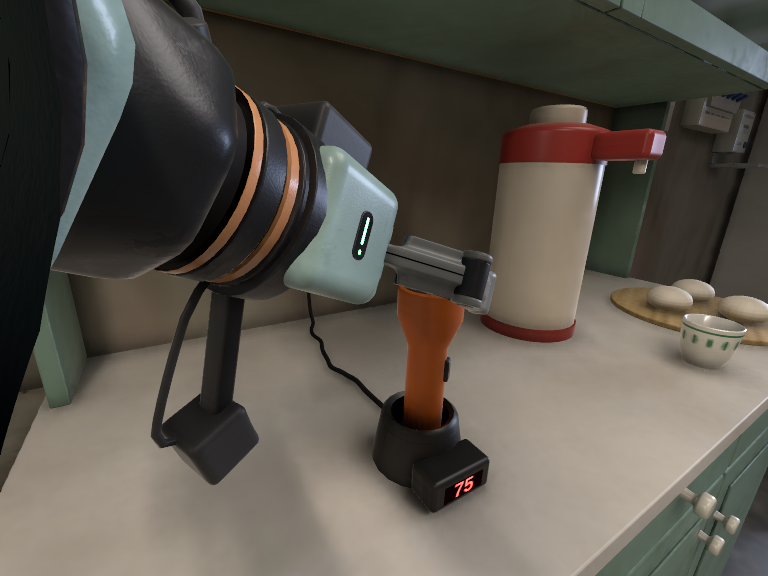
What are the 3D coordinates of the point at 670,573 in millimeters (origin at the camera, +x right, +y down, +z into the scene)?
(397, 396, 499)

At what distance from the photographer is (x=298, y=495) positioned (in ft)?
0.938

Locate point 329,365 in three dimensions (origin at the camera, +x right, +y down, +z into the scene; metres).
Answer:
(-0.071, 0.101, 0.471)

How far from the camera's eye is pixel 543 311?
56.0 centimetres

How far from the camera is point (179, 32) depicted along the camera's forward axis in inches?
3.16

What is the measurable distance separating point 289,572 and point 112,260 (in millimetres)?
238

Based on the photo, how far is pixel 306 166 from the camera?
0.116m

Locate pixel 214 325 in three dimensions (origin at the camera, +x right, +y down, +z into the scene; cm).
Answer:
(-6.3, 1.4, 13.4)

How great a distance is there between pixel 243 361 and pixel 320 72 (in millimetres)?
437

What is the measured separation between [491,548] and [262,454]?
202 mm

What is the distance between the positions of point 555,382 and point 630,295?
480 mm

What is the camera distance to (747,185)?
1485 mm

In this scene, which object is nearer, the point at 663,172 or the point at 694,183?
the point at 663,172

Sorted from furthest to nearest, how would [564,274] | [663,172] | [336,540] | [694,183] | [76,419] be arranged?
[694,183]
[663,172]
[564,274]
[76,419]
[336,540]

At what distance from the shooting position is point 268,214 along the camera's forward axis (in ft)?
0.343

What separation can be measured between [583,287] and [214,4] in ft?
2.927

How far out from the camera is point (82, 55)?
24 mm

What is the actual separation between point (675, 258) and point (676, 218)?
181 mm

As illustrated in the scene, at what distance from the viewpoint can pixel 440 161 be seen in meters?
0.699

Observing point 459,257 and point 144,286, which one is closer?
point 459,257

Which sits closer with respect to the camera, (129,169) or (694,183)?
(129,169)

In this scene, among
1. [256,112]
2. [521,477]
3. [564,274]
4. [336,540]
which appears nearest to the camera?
[256,112]

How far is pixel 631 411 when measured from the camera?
405 mm
